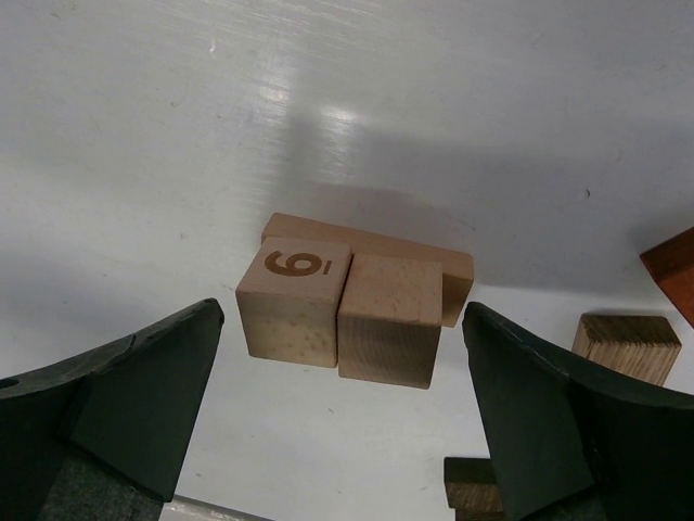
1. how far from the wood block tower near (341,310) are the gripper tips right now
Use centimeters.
approx. 2.8 cm
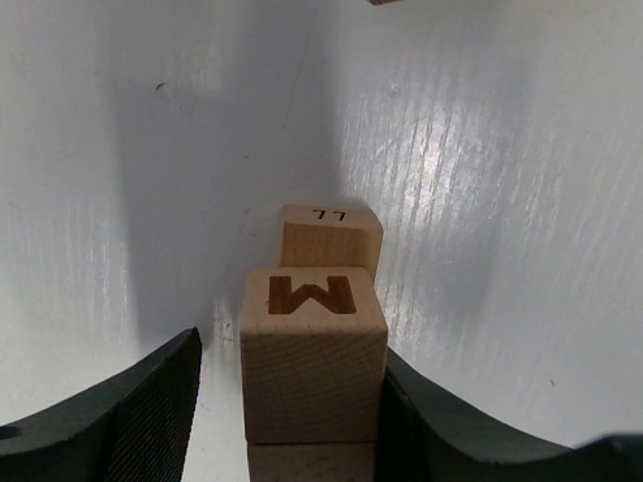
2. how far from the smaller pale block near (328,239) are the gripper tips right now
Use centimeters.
approx. 4.0 cm
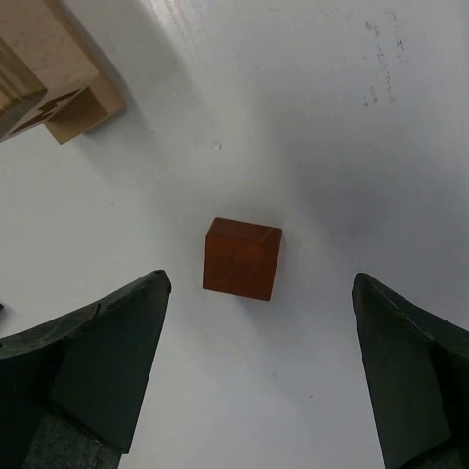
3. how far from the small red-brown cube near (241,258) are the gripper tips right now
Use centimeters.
approx. 1.4 cm
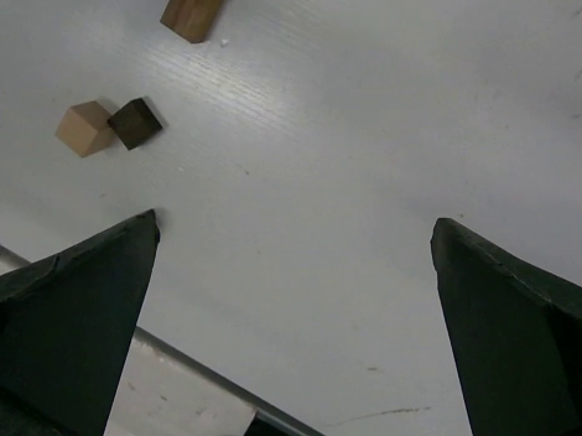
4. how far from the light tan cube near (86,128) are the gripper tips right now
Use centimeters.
approx. 28.2 cm
